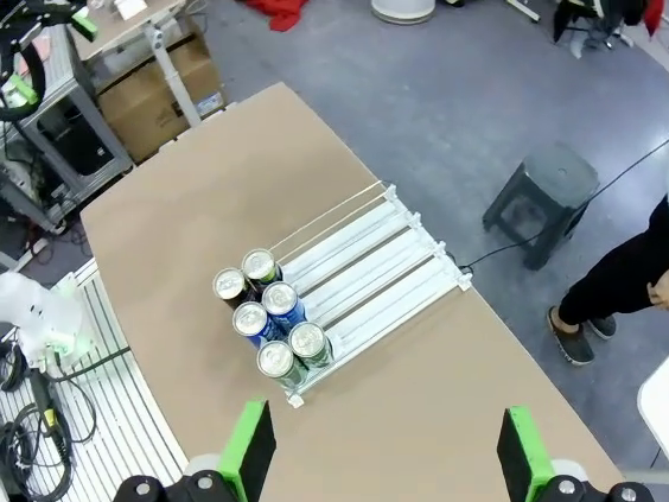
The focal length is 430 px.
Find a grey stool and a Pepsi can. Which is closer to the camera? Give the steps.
Grey stool: pixel (554, 180), depth ~ 141.5 cm
Pepsi can: pixel (280, 302), depth ~ 60.9 cm
Comparison: 60.9 < 141.5
Answer: Pepsi can
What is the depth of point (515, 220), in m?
1.818
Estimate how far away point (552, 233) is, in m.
1.516
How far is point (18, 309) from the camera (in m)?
0.667
